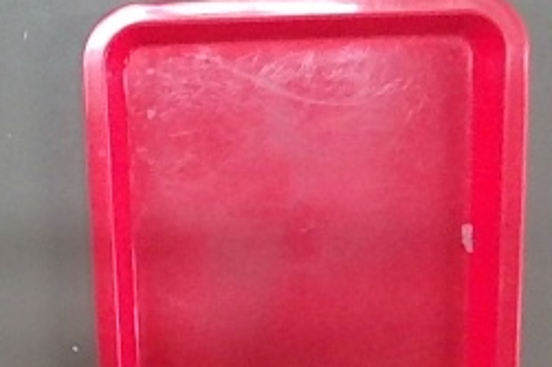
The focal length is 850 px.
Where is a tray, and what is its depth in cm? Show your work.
Pixel: (308, 159)
Edge pixels: (96, 266), (520, 250)
Size in pixels = sqrt((520 - 96)**2 + (266 - 250)**2) = 424 px
Physical size ~ 26.3 cm
Distance = focal length * physical size / size in pixels = 850 * 26.3 / 424 = 52.7 cm
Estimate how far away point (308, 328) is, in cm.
56.2
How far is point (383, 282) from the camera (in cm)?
55.6
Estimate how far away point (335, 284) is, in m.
0.556
